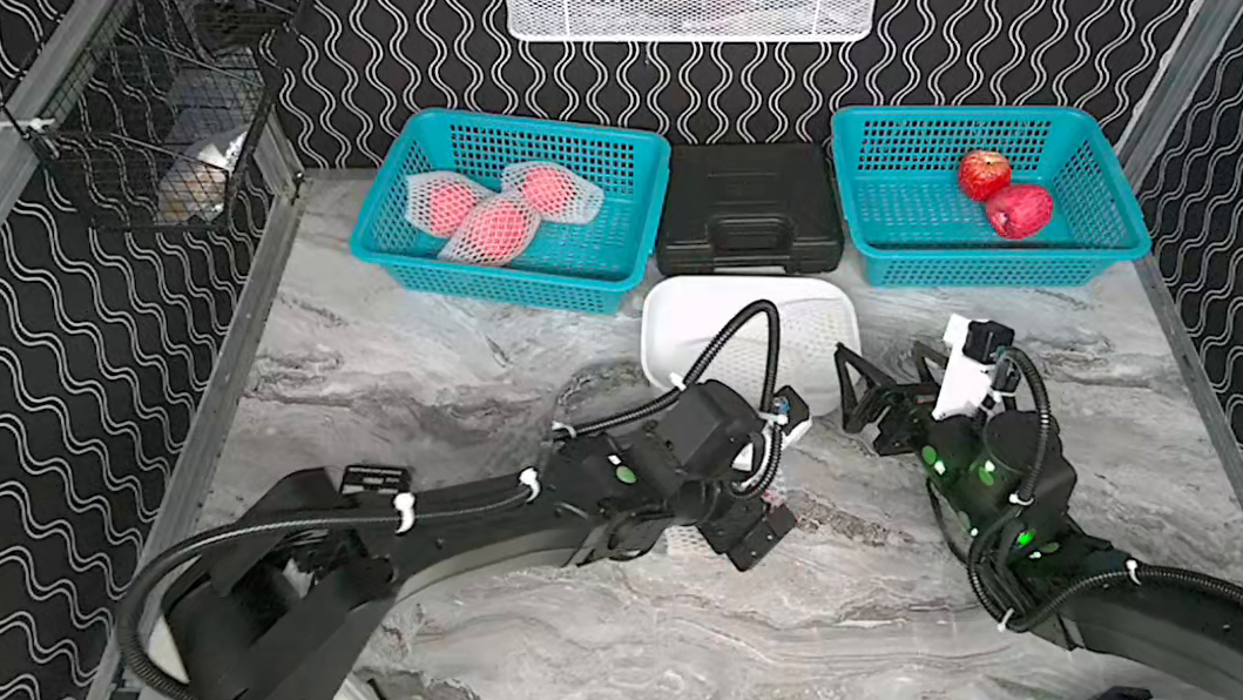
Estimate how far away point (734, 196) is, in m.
1.116
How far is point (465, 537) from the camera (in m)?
0.510
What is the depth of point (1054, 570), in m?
0.646
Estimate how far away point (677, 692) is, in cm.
81.5
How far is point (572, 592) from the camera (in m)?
0.876
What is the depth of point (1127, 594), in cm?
58.5
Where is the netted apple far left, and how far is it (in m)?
(438, 199), 1.099 m
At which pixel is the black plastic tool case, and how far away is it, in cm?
(730, 209), 111.4 cm
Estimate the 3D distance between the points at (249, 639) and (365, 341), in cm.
64.1
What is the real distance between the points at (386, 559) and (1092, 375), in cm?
86.3
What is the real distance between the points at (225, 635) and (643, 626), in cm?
47.9
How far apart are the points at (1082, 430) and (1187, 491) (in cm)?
11.6
